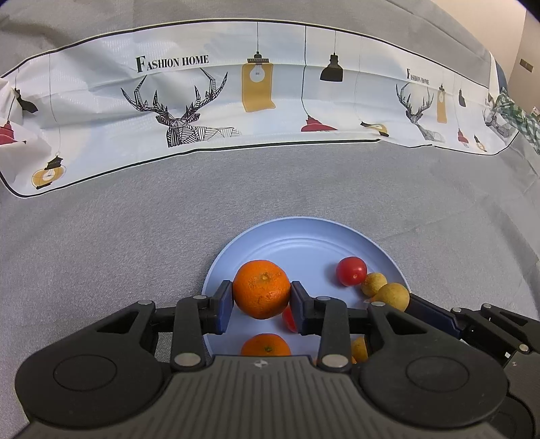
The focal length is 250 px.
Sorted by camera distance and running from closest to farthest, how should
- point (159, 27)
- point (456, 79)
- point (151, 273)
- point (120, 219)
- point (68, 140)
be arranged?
point (151, 273), point (120, 219), point (159, 27), point (68, 140), point (456, 79)

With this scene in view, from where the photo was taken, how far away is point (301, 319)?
0.335 feet

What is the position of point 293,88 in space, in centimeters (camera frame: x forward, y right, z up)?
(44.8, 5.9, 27.5)

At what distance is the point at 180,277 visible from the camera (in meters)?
0.223

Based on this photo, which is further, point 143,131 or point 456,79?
point 456,79

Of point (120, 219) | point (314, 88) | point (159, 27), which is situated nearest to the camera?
point (120, 219)

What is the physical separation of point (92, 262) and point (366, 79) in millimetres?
614

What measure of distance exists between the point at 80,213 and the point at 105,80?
0.769 feet

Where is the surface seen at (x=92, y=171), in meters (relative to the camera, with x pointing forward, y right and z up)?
(0.293, -0.247, 0.077)

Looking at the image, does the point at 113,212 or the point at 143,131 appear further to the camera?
the point at 143,131

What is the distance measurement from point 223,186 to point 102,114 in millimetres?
268

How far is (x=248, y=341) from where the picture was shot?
17.1cm

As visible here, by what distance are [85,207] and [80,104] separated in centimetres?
20.4

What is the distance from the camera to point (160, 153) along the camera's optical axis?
0.330 meters

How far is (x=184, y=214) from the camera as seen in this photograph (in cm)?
27.0

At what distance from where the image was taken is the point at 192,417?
0.040 m

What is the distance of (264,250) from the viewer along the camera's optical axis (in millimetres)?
246

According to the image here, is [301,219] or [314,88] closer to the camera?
[301,219]

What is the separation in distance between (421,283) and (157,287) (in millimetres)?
284

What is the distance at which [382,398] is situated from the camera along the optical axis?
4.3cm

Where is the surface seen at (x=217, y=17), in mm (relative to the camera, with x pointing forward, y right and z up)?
(314, -81, 357)

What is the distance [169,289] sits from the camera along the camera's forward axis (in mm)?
213

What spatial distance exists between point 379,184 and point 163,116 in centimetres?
38.2
